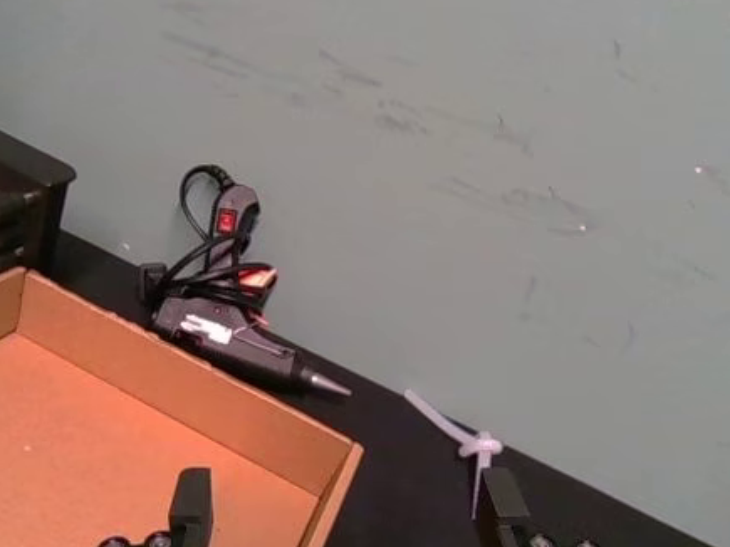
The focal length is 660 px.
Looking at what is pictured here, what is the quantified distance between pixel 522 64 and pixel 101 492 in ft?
0.964

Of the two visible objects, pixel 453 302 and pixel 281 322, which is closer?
pixel 453 302

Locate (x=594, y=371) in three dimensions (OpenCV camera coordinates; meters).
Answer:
(0.136, 0.058, 0.399)

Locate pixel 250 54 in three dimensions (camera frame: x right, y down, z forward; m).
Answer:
(-0.067, -0.129, 0.387)

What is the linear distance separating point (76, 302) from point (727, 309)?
0.347m

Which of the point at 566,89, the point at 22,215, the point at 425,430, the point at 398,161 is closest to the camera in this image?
the point at 22,215

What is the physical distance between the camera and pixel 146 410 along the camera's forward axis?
13.22 inches

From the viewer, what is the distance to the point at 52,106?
435mm

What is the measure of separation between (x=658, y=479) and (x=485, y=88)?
0.260m

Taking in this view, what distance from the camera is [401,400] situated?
434 mm

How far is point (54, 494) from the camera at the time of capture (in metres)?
0.271

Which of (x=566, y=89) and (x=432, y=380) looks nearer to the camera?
(x=566, y=89)

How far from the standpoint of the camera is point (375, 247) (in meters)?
0.407

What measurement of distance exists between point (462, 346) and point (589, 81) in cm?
16.8

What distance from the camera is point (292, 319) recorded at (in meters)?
0.440

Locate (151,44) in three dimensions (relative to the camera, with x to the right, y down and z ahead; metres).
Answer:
(-0.131, -0.141, 0.402)

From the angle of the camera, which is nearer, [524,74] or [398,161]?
[524,74]

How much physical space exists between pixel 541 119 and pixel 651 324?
13.2cm

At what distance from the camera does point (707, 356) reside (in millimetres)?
380

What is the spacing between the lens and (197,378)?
1.071 ft

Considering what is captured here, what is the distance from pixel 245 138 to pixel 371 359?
163 millimetres

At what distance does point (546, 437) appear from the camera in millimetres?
423

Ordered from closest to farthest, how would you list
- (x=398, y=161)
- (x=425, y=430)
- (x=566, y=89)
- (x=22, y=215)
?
(x=22, y=215), (x=566, y=89), (x=398, y=161), (x=425, y=430)
